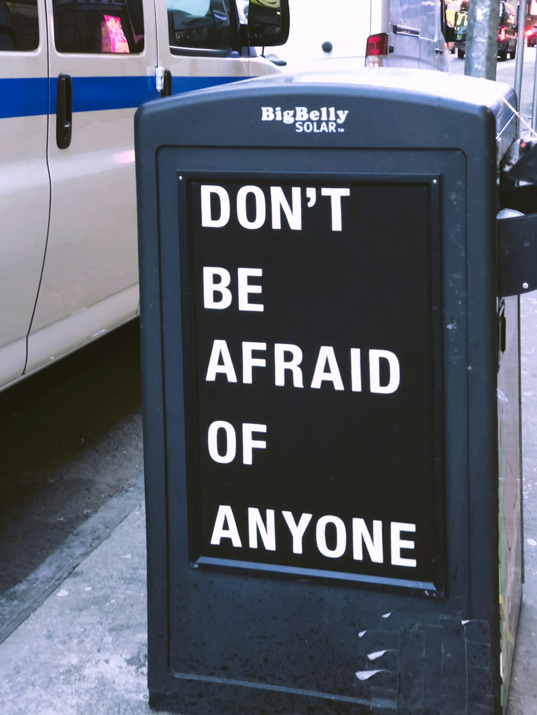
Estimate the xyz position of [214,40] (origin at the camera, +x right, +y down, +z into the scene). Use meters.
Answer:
(-0.28, -1.63, 5.14)

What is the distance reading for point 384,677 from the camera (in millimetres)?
2170

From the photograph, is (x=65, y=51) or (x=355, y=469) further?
(x=65, y=51)

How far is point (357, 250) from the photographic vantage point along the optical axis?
2008 mm

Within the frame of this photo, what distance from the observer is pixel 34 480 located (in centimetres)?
400

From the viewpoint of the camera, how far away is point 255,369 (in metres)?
2.13

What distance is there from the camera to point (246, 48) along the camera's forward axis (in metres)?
5.42

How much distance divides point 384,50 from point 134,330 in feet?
13.2

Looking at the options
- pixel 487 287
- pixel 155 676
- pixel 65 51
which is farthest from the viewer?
pixel 65 51

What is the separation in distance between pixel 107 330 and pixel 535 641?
7.74 feet

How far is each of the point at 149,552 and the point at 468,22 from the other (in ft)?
18.5

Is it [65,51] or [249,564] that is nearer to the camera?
[249,564]

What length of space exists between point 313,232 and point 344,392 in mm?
339

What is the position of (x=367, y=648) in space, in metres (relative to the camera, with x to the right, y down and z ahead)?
(0.22, 0.64, 2.17)

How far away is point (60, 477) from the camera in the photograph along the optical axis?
13.3ft

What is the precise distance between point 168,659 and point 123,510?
52.4 inches

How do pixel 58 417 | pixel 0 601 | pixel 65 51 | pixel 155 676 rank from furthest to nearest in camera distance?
1. pixel 58 417
2. pixel 65 51
3. pixel 0 601
4. pixel 155 676

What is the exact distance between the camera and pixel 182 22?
481cm

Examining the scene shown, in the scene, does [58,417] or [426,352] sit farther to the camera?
[58,417]

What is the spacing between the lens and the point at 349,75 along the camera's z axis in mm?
2160

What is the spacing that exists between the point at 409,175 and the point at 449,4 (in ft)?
108

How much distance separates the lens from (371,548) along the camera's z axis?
2.12 metres

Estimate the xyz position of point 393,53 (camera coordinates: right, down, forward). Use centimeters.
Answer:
(111, -270, 885)
